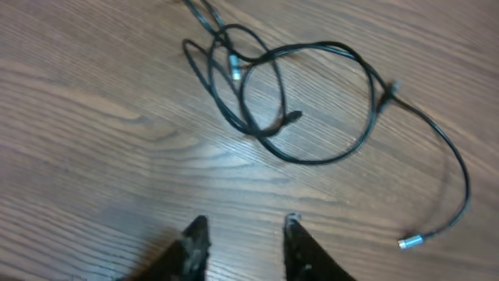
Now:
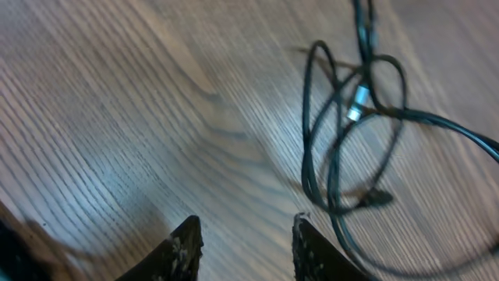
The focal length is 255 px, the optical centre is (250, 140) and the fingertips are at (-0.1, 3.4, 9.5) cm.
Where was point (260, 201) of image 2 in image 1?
[214, 168]
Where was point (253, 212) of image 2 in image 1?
[215, 178]
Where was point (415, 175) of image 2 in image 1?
[303, 92]
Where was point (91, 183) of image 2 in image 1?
[89, 227]
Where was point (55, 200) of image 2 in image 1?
[69, 255]
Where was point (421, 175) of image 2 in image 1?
[307, 90]
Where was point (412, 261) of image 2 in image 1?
[337, 147]
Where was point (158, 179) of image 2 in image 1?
[135, 195]
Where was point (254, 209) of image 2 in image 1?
[214, 176]
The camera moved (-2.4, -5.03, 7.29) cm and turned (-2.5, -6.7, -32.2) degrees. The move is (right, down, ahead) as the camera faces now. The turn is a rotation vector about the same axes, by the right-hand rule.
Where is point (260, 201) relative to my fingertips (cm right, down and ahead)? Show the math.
In image 1: (214, 168)
Lens distortion: small
Without the rotation = (214, 168) rotated by (2.5, 6.7, 32.2) degrees = (236, 142)
Shift in y = 142 − 201 = -59 px
Pixels from centre = 142 − 140 = 2 px
Depth = (focal length × move down − pixels from centre × move ahead) / shift = (255 × (-5.03) − 2 × 7.29) / (-59) = (-1282.65 − 14.58) / (-59) = -1297.23 / (-59) = 22.0 cm
Right of the camera = (x − centre x) × depth / focal length = (260 − 250) × 22.0 / 255 = 0.9 cm
Down from the camera = (y − centre y) × depth / focal length = (201 − 140) × 22.0 / 255 = 5.3 cm
Offset = (right, down, depth) − fingertips = (0.9, 5.3, 22.0) − (-0.1, 3.4, 9.5) = (1.0, 1.9, 12.5) cm
Is that point where the fingertips would close? no
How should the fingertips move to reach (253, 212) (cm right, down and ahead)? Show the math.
In image 1: (215, 178)
Lens distortion: small
Without the rotation = (215, 178) rotated by (2.5, 6.7, 32.2) degrees = (232, 151)
Shift in y = 151 − 212 = -61 px
Pixels from centre = 151 − 140 = 11 px
Depth = (focal length × move down − pixels from centre × move ahead) / shift = (255 × (-5.03) − 11 × 7.29) / (-61) = (-1282.65 − 80.19) / (-61) = -1362.84 / (-61) = 22.3 cm
Right of the camera = (x − centre x) × depth / focal length = (253 − 250) × 22.3 / 255 = 0.3 cm
Down from the camera = (y − centre y) × depth / focal length = (212 − 140) × 22.3 / 255 = 6.3 cm
Offset = (right, down, depth) − fingertips = (0.3, 6.3, 22.3) − (-0.1, 3.4, 9.5) = (0.4, 2.9, 12.8) cm
Is that point where the fingertips would close? no
